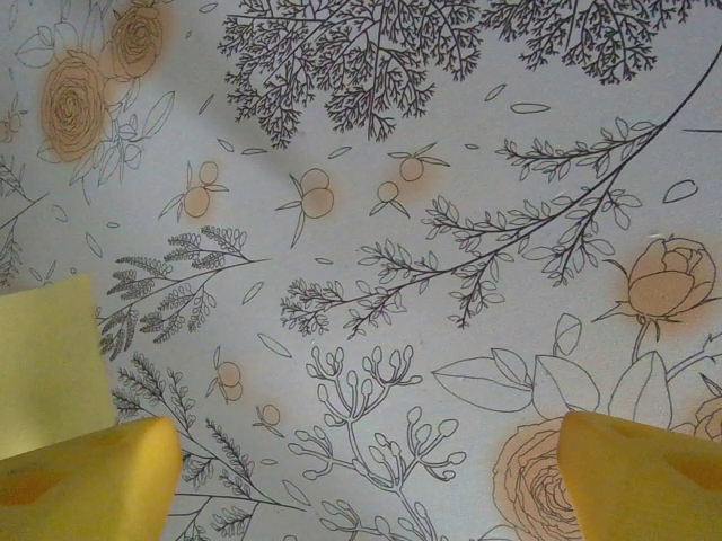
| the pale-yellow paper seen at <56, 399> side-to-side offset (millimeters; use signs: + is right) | -131 |
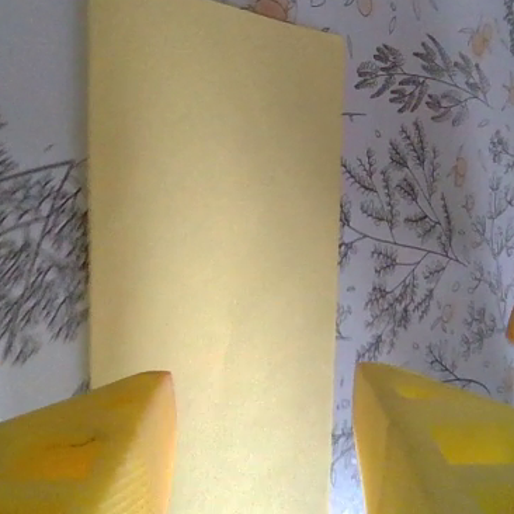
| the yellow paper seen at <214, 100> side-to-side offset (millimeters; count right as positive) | -14 |
